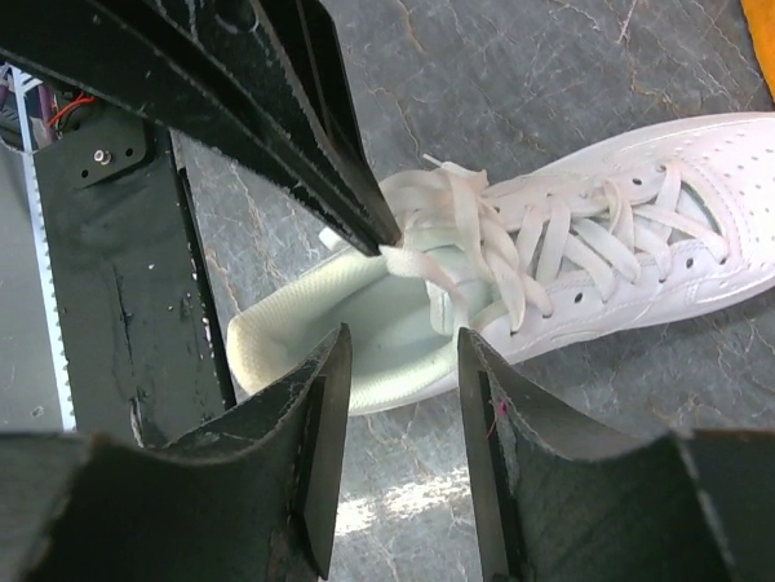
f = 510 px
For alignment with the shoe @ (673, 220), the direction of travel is right.
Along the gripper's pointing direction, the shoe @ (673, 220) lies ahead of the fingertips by 6 cm.
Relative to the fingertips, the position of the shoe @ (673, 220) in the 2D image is higher.
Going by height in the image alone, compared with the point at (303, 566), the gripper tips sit higher.
